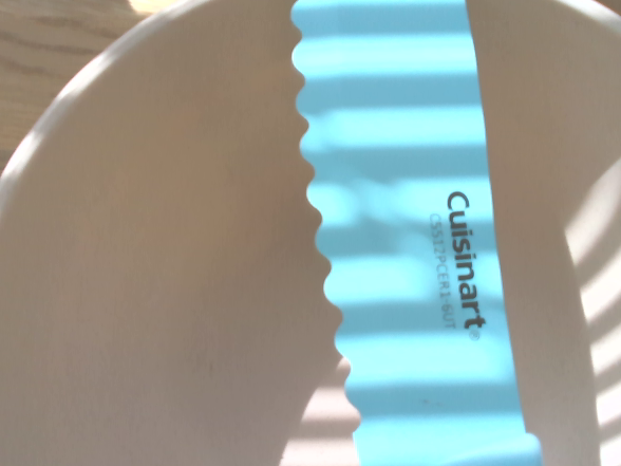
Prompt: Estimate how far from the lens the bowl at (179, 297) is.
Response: About 21.3 cm.

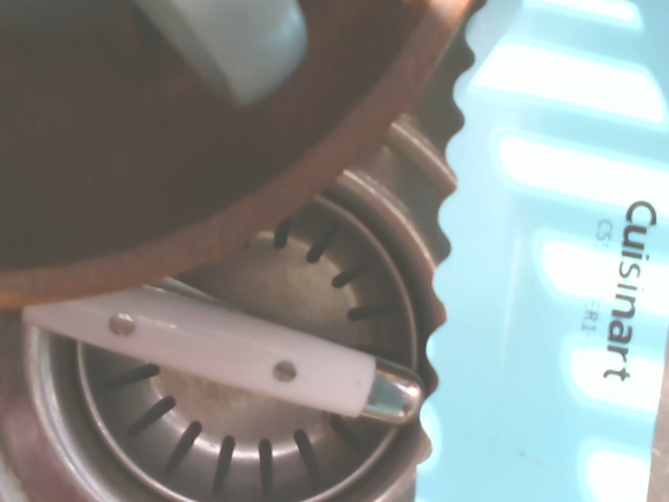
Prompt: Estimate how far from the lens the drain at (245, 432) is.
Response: About 19.4 cm.

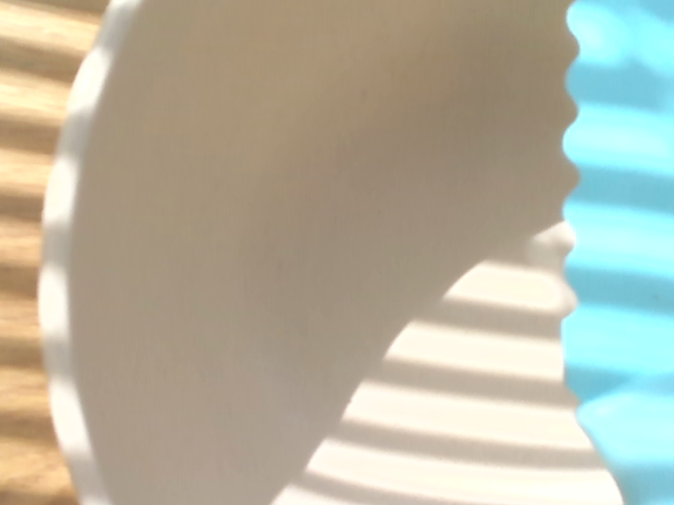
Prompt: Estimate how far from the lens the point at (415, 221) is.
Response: About 26.1 cm.

